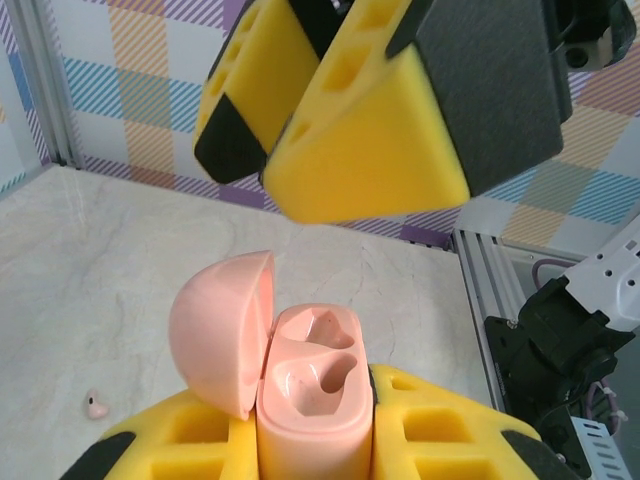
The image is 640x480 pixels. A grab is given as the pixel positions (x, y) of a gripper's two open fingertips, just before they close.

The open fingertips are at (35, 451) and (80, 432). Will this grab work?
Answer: No

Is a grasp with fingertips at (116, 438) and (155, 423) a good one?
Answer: No

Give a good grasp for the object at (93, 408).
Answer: [[81, 386], [115, 433]]

